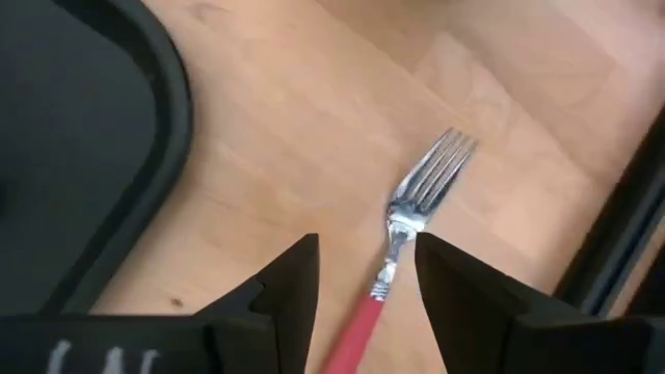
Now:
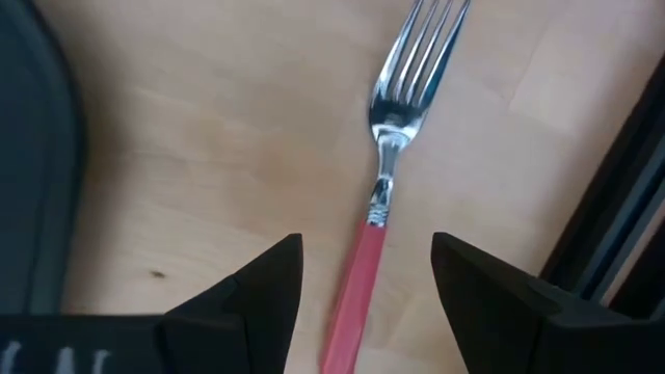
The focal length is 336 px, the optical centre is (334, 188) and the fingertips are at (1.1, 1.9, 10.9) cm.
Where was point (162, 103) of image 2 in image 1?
[236, 162]
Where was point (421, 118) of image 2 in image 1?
[426, 219]
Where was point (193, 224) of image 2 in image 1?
[224, 262]
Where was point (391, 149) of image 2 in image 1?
[400, 236]
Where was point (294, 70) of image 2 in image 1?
[340, 163]
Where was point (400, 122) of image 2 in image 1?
[410, 218]
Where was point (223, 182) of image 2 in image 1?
[262, 234]
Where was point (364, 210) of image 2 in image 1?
[369, 283]
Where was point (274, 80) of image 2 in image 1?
[324, 167]
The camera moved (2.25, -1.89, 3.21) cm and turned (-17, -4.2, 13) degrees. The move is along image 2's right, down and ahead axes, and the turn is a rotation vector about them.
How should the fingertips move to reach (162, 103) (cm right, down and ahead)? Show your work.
In image 1: (236, 162)
Lens distortion: small
With the camera's turn undone = (236, 162) rotated by (17, 4.2, -13) degrees = (242, 80)
Disparity in x = 242 - 162 = 80 px
Pixels from centre = 242 - 334 = -92 px
Depth = (focal length × move right - pixels from centre × move ahead) / disparity = (336 × 2.25 - (-92) × 3.21) / 80 = (756 - (-295.32)) / 80 = 1051.32 / 80 = 13.1 cm
Right of the camera = (x - centre x) × depth / focal length = (162 - 334) × 13.1 / 336 = -6.7 cm
Down from the camera = (y - centre y) × depth / focal length = (103 - 188) × 13.1 / 336 = -3.3 cm
Offset = (right, down, depth) - fingertips = (-6.7, -3.3, 13.1) - (1.1, 1.9, 10.9) = (-7.8, -5.2, 2.2) cm
If I closed now, would that point be between the fingertips? no
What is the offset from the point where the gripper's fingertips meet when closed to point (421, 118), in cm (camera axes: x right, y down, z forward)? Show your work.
In image 1: (426, 219)
Lens distortion: small
With the camera's turn undone = (426, 219) rotated by (17, 4.2, -13) degrees = (449, 93)
Disparity in x = 449 - 421 = 28 px
Pixels from centre = 449 - 334 = 115 px
Depth = (focal length × move right - pixels from centre × move ahead) / disparity = (336 × 2.25 - 115 × 3.21) / 28 = (756 - 369.15) / 28 = 386.85 / 28 = 13.8 cm
Right of the camera = (x - centre x) × depth / focal length = (421 - 334) × 13.8 / 336 = 3.6 cm
Down from the camera = (y - centre y) × depth / focal length = (118 - 188) × 13.8 / 336 = -2.9 cm
Offset = (right, down, depth) - fingertips = (3.6, -2.9, 13.8) - (1.1, 1.9, 10.9) = (2.5, -4.8, 2.9) cm
If I closed now, would that point be between the fingertips? no
